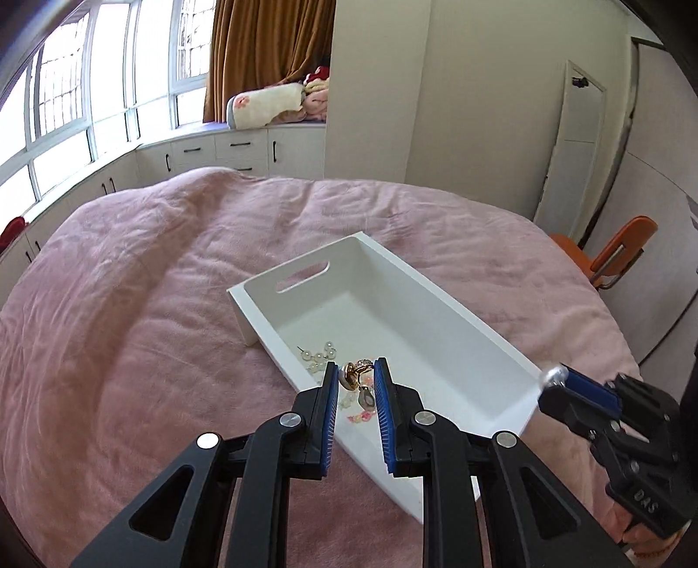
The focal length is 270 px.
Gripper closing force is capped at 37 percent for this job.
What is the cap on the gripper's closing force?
37 percent
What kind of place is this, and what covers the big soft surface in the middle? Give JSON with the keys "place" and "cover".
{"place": "bedroom", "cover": "pink plush bedspread"}
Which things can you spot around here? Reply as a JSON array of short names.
["white tray", "jewellery", "black gripper", "pink bedspread", "brown curtain", "windows", "white cabinets", "mirror", "orange chair"]
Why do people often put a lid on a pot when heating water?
A lid keeps the heat in, so the water boils sooner.
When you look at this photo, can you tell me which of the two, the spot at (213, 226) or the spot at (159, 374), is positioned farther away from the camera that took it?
The spot at (213, 226).
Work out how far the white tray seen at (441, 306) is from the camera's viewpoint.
27.3 cm.
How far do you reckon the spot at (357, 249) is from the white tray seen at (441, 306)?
13.3 cm.
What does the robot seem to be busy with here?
It seems to be handling small pieces of jewellery with its gripper.
